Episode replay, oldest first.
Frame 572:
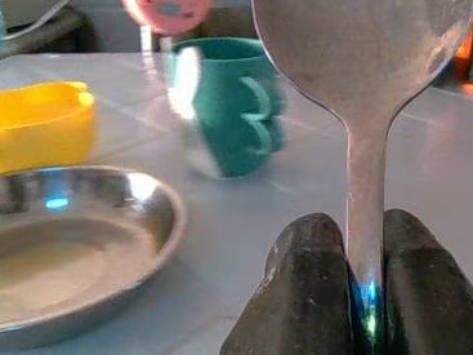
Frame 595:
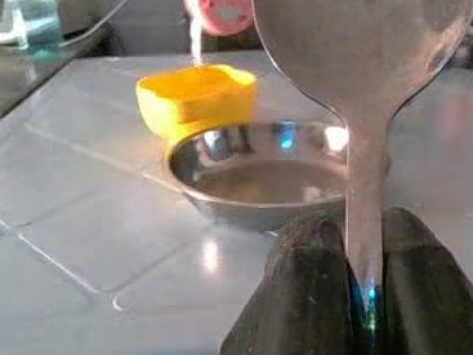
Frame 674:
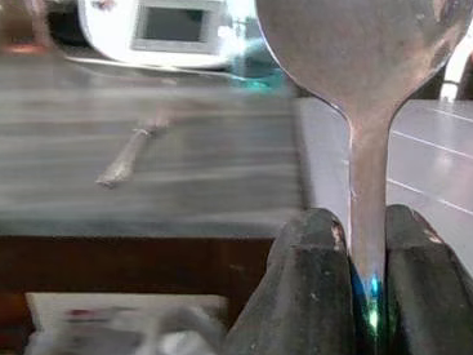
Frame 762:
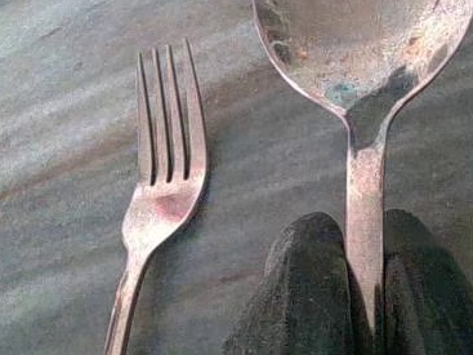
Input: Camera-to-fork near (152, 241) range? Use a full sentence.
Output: The camera sees the fork near (152, 241) at a depth of 11.8 centimetres.
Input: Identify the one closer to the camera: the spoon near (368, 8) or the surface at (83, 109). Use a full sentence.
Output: Weighing the spoon near (368, 8) against the surface at (83, 109) for camera distance, the nearer is the spoon near (368, 8).
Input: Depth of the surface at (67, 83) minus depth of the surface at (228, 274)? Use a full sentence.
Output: The front-to-back separation from the surface at (228, 274) back to the surface at (67, 83) is 6.0 centimetres.
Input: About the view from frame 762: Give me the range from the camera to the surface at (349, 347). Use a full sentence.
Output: The distance from the camera to the surface at (349, 347) is 6.0 centimetres.
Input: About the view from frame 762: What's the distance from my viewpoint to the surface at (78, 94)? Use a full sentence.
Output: From the lens, the surface at (78, 94) is about 16.3 centimetres away.
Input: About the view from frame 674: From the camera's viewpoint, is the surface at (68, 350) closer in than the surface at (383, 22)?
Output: nope
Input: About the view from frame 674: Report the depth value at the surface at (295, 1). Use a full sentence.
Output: The surface at (295, 1) has a depth from the camera of 10.8 centimetres.
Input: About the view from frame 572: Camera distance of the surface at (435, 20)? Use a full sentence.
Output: The surface at (435, 20) is at a depth of 10.4 centimetres.
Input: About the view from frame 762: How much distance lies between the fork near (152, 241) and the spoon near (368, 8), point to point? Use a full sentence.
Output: From the fork near (152, 241) to the spoon near (368, 8) it is 6.9 centimetres.
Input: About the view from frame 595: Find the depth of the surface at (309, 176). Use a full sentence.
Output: The photo places the surface at (309, 176) at a depth of 39.4 centimetres.
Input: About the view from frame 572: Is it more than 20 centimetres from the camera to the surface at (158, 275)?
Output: yep
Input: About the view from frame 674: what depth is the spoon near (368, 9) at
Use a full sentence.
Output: The depth at the spoon near (368, 9) is 10.2 centimetres.
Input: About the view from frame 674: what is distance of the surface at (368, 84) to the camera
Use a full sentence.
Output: The estimated depth of the surface at (368, 84) from the camera is 10.3 centimetres.
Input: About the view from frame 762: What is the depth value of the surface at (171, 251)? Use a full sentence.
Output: The surface at (171, 251) appears at a camera distance of 11.9 centimetres.
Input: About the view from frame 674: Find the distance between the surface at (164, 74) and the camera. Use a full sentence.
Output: The surface at (164, 74) lies at roughly 75.1 centimetres from the camera.
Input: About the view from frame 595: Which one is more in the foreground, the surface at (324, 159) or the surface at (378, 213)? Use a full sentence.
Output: Between the surface at (378, 213) and the surface at (324, 159), the nearer to the camera turns out to be the surface at (378, 213).
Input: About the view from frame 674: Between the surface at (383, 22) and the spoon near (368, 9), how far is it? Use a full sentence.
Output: The spoon near (368, 9) and the surface at (383, 22) are 0.4 centimetres apart.
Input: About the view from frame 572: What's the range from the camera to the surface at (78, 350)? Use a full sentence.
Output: The distance from the camera to the surface at (78, 350) comes out to 24.7 centimetres.
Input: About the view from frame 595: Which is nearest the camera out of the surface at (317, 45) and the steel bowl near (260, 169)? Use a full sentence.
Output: Out of the surface at (317, 45) and the steel bowl near (260, 169), closest to the camera is the surface at (317, 45).
